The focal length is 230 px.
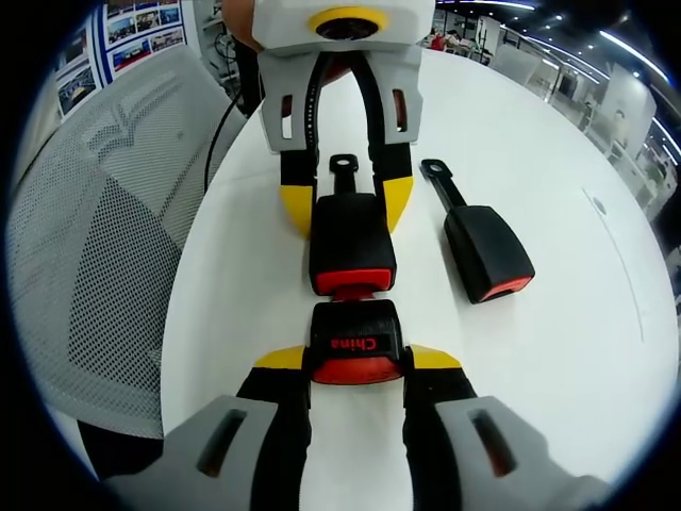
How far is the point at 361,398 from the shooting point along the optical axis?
0.111m

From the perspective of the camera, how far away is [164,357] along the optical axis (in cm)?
11.7

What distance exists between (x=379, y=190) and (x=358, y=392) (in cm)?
12.8

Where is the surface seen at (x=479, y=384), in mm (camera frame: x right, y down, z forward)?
(87, 84, 110)

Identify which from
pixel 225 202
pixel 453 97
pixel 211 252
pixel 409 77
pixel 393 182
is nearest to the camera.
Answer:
pixel 409 77

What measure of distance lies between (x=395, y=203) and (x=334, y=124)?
188 millimetres

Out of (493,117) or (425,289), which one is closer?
(425,289)

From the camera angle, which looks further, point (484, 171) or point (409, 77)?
point (484, 171)

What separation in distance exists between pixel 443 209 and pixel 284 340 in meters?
0.164

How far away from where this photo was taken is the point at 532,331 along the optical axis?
0.125m

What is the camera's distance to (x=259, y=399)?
0.206ft

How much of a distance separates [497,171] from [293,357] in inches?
11.02

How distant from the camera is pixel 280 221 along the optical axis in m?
0.180

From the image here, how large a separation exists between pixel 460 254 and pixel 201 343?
0.638 feet

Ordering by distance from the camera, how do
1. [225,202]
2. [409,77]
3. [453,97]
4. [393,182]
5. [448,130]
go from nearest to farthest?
[409,77] → [393,182] → [225,202] → [448,130] → [453,97]

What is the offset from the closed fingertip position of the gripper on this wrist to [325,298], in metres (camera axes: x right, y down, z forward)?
(-0.017, -0.034, 0.019)

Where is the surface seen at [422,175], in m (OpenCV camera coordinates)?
(0.077, -0.081, 0.207)

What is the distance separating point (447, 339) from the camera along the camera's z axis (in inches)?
5.07

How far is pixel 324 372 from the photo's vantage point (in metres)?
0.105

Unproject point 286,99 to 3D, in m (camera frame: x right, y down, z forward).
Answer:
(-0.032, -0.084, 0.097)

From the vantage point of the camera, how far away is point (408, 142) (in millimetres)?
122

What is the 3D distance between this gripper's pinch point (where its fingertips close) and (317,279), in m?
0.052

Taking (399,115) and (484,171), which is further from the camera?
(484,171)

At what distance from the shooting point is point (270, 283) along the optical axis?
0.151 m

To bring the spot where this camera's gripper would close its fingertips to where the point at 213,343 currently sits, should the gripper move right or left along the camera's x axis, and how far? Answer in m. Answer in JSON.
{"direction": "left", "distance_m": 0.094}

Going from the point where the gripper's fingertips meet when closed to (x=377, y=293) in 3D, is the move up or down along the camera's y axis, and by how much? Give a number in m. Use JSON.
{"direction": "up", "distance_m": 0.037}

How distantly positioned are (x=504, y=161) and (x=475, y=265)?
0.662ft
